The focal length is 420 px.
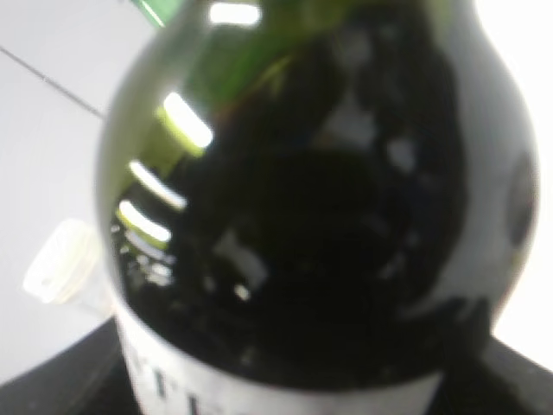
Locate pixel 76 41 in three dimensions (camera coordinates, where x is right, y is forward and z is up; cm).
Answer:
(-17.2, 36.3, 13.1)

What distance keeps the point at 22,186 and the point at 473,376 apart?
416 millimetres

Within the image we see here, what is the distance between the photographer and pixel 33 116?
373 mm

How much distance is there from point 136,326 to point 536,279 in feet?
0.603

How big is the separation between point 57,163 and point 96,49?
108mm

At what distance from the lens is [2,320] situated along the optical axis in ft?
1.433

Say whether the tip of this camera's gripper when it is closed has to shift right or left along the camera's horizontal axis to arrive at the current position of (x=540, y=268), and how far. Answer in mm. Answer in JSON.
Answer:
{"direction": "right", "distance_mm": 119}

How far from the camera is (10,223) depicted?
0.398 meters

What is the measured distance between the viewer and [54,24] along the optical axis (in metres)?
0.358

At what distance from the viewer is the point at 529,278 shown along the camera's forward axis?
0.200 metres

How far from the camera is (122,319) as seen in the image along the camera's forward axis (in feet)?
0.301

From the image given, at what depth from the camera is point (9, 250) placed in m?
0.409

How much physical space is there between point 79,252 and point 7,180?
0.217m

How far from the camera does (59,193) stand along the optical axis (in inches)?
15.57

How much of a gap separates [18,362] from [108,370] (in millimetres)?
484

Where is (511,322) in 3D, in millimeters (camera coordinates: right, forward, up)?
(106, 195, -58)

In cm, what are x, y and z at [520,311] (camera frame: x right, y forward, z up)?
(11.0, 19.5, -5.3)

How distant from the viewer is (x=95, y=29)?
0.363 meters

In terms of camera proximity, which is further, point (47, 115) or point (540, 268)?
point (47, 115)

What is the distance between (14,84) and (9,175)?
0.081 m

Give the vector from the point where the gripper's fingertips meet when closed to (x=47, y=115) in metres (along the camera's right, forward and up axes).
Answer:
(-0.204, 0.253, 0.102)
